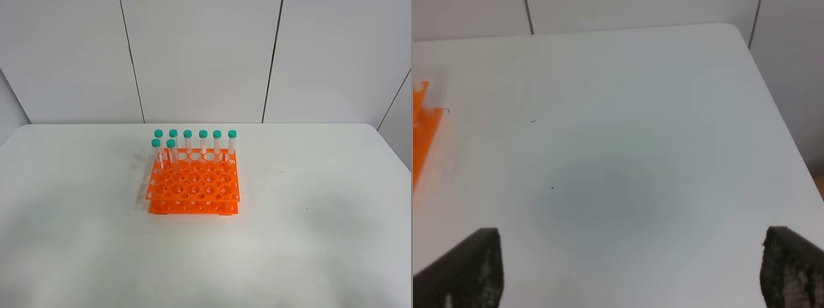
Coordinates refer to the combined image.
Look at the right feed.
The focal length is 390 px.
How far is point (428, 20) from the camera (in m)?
0.655
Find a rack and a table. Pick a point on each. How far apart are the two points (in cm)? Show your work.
Rack: pixel (422, 142), depth: about 49.8 cm
Table: pixel (731, 32), depth: about 68.4 cm
Offset across the image: about 48.2 cm
Depth offset = 68.4 - 49.8 = 18.6 cm
Total distance = sqrt(offset across the image^2 + depth offset^2) = sqrt(48.2^2 + 18.6^2) = 51.7 cm
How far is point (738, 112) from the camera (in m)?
0.542
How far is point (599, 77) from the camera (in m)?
0.605
